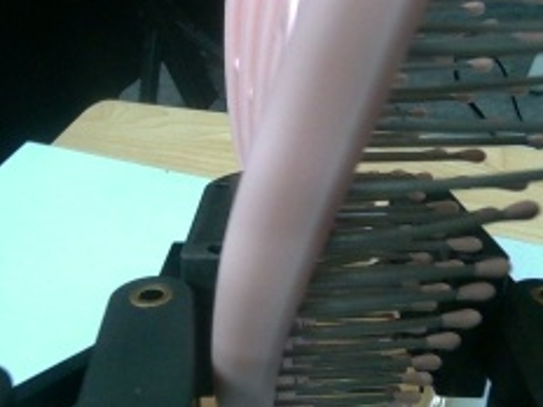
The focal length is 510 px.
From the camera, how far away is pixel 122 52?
1.350 metres

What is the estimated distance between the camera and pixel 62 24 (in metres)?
1.164

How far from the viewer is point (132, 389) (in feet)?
0.186

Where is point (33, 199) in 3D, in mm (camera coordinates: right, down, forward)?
(-212, -3, 452)

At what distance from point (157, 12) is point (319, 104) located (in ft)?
4.485

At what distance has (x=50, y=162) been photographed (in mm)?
486

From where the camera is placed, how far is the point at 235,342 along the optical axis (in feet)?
0.208

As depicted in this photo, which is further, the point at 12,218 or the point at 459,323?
the point at 12,218

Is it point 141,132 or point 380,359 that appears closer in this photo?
point 380,359

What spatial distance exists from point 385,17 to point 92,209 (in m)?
0.408

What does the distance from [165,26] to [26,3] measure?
0.356 m

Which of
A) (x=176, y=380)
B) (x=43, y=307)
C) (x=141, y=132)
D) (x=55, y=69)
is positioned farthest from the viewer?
(x=55, y=69)

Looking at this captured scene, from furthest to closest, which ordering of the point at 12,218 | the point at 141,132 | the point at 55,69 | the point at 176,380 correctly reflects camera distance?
the point at 55,69 > the point at 141,132 > the point at 12,218 > the point at 176,380

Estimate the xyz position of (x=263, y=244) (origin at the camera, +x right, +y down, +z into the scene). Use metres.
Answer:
(-0.001, 0.004, 0.056)

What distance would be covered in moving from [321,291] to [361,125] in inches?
1.11

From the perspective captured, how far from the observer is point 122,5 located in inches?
51.48

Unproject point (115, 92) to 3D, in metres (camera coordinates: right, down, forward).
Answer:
(-0.421, -0.302, 1.368)

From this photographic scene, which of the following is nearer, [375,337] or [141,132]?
[375,337]

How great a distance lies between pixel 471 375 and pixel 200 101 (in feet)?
4.902

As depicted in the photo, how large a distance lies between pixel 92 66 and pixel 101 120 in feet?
2.637

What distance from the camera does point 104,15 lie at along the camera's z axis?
4.154 ft

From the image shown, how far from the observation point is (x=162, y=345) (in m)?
0.064

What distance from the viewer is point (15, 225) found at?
0.434 meters
